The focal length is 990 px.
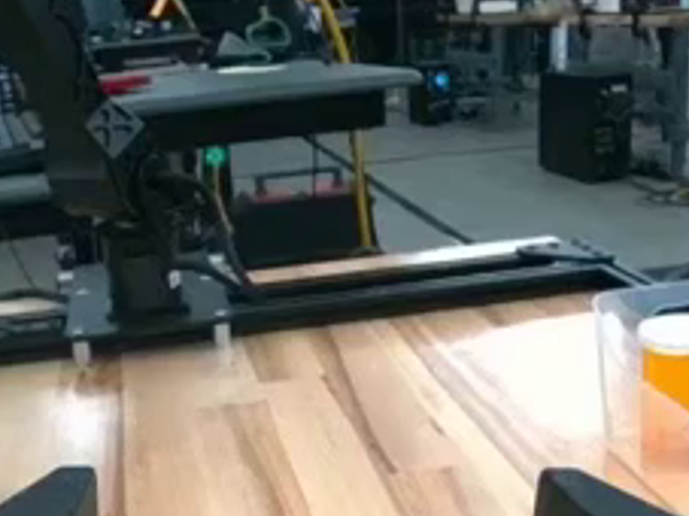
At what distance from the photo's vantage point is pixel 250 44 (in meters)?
1.68

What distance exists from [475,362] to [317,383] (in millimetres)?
114

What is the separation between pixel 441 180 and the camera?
492.1cm

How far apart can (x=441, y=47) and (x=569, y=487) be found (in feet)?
16.96

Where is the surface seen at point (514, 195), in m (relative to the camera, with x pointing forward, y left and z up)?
(4.587, -0.753, 0.273)

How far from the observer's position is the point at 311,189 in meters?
1.91

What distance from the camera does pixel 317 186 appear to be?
1.93 m

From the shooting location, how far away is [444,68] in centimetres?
514.8

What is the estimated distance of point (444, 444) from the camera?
565 mm

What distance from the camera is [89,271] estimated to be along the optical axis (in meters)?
0.85

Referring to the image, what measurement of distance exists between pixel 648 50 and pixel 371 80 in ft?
12.11

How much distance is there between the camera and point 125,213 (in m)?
0.71

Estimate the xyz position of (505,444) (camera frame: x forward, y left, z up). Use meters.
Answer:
(0.562, -0.090, -0.107)

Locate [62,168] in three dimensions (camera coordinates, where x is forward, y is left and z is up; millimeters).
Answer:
(691, 204, 64)

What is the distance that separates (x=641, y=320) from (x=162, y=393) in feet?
1.02

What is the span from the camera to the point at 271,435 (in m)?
0.59

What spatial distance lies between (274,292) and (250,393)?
0.18 metres
